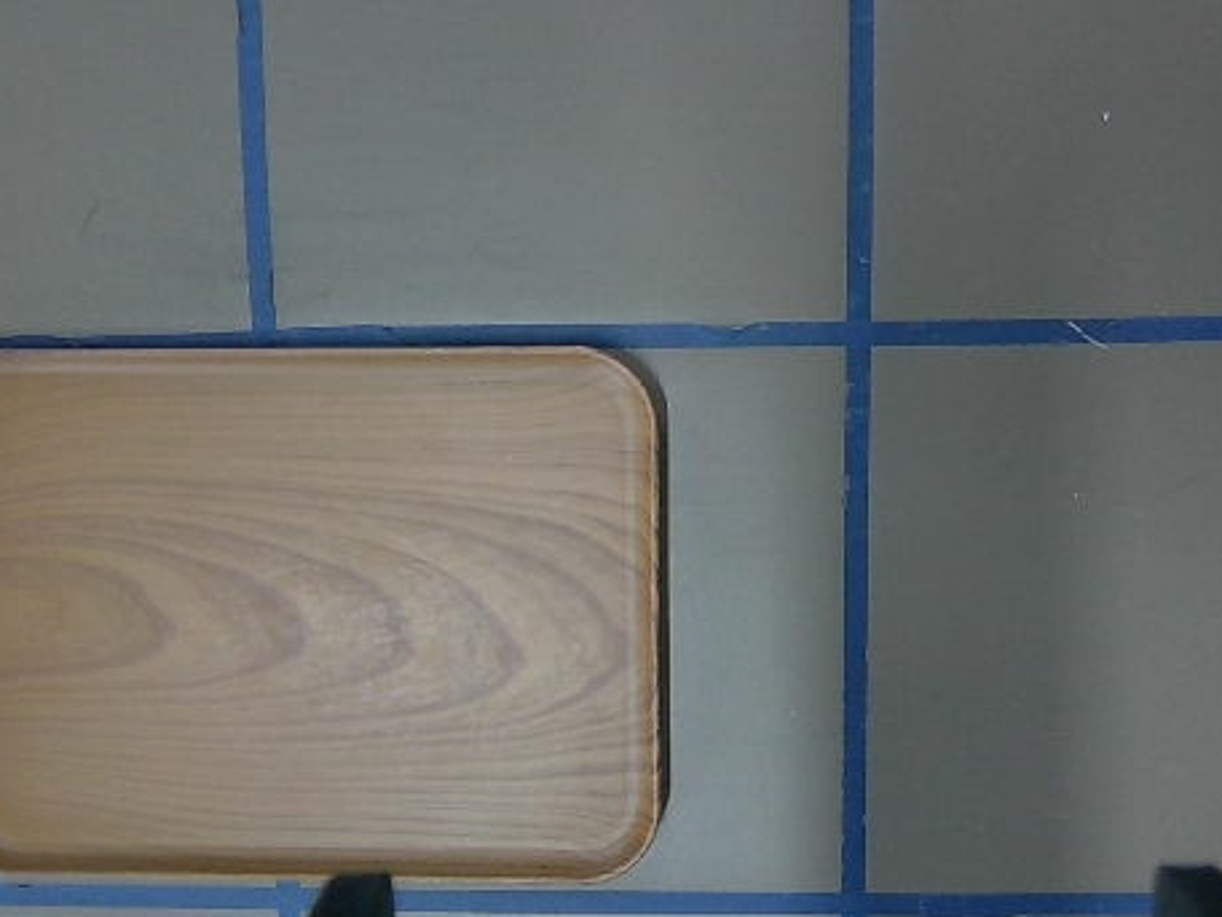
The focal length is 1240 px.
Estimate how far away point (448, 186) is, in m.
0.505
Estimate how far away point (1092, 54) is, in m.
0.487
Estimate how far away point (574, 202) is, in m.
0.503
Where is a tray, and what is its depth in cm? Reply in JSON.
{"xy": [296, 609], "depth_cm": 52.4}
